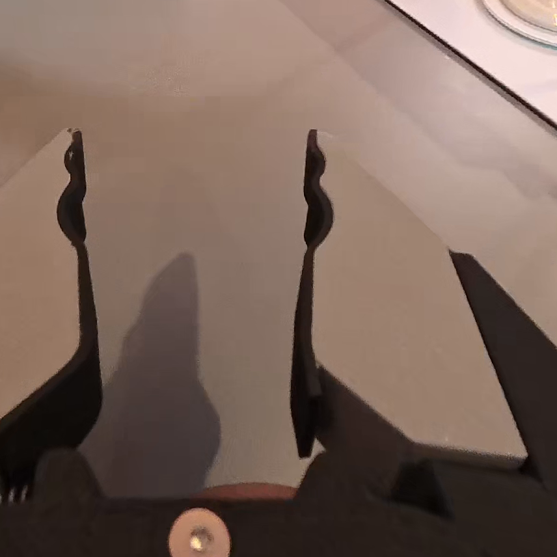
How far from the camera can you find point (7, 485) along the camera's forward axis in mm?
67

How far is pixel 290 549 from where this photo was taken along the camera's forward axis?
0.06 meters

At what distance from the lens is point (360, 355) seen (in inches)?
3.09

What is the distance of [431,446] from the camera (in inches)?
2.78

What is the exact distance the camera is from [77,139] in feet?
0.39
